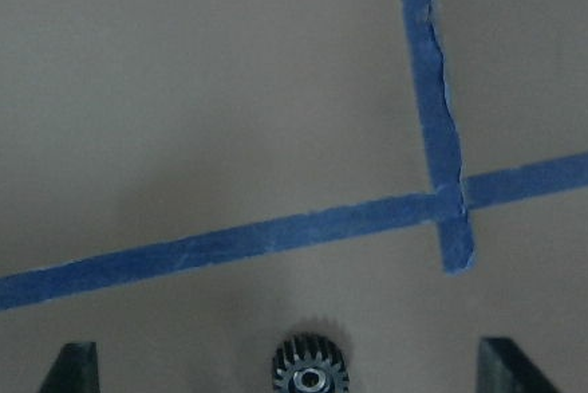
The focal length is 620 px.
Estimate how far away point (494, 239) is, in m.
0.180
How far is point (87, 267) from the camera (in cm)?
18.2
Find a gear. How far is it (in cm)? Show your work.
Position in the image: (310, 372)
Edge pixels: (273, 376), (347, 376)
Apparent size = 347 - 273 = 74 px
Real size: about 2.2 cm
Depth = focal length * real size / apparent size = 620 * 2.2 / 74 = 18.4 cm
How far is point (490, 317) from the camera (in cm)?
18.4
